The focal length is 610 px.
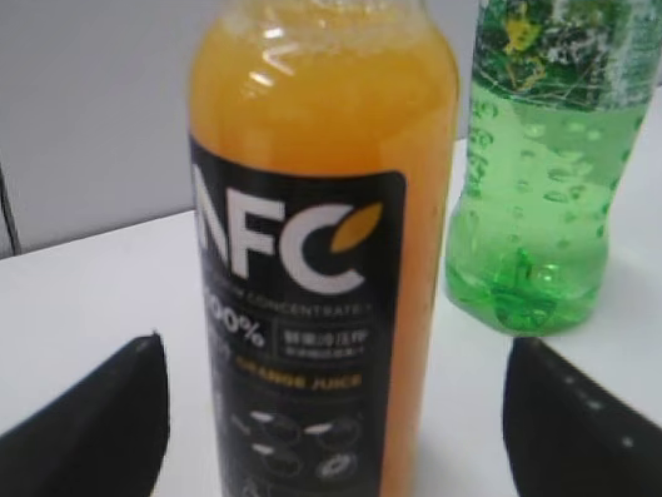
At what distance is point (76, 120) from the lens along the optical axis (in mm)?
304

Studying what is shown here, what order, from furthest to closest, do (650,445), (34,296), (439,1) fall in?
1. (439,1)
2. (34,296)
3. (650,445)

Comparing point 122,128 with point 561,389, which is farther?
point 122,128

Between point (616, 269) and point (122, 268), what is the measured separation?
0.746 feet

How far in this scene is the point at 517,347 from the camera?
4.47 inches

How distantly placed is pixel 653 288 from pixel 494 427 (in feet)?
0.37

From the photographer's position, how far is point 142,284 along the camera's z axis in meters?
0.28

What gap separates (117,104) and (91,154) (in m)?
0.03

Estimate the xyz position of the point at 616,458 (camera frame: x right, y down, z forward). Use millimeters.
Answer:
(35, 26, 79)

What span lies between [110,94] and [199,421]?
178 millimetres

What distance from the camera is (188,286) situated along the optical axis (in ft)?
0.91

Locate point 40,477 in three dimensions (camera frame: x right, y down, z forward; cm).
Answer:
(-3.4, 2.7, 7.5)

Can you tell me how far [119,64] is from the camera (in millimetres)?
305

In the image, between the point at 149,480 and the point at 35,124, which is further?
the point at 35,124

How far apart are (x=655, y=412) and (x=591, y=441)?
6.16 inches

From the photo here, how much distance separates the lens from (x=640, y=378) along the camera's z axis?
230 millimetres

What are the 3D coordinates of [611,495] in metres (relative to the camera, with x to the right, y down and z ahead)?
(0.035, 0.031, 0.079)

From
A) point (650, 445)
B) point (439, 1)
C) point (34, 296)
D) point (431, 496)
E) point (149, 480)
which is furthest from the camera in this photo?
point (439, 1)

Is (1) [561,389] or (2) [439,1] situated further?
(2) [439,1]

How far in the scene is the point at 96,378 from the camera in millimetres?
99

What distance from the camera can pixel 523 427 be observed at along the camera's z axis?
0.358 ft

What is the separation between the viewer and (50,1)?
0.27m

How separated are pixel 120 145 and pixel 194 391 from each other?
155 millimetres
